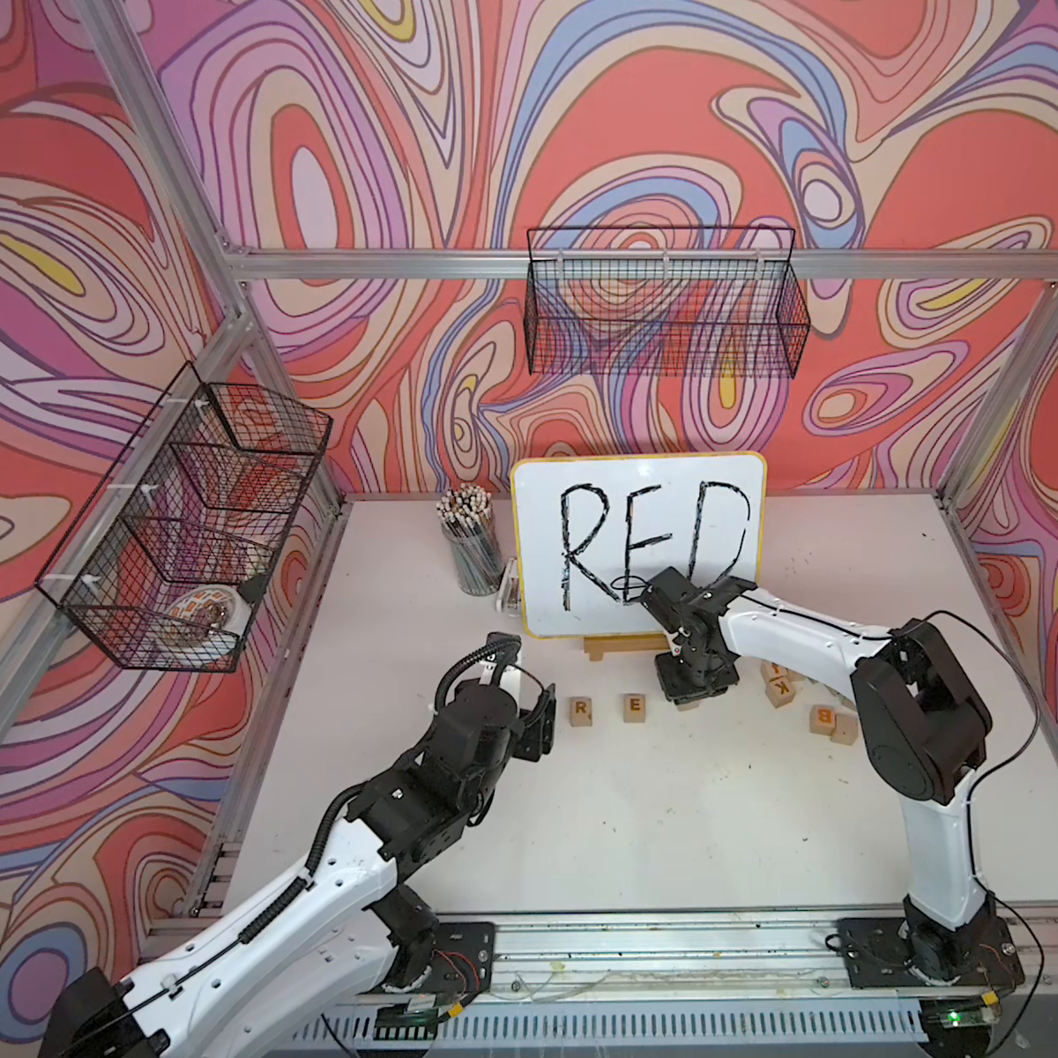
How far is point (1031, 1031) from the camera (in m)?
0.697
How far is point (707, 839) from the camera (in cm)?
84.1
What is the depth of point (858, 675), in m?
0.534
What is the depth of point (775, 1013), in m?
0.716
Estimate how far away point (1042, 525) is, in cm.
100.0
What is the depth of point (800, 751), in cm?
91.1
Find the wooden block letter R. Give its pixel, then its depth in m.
(581, 711), 0.918 m
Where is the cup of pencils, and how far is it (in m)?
(466, 515), 0.947 m
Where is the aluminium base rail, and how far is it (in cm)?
(443, 982), 72.9 cm
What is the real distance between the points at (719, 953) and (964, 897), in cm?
29.3
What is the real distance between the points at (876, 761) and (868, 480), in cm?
81.4
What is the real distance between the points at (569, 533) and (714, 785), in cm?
39.8
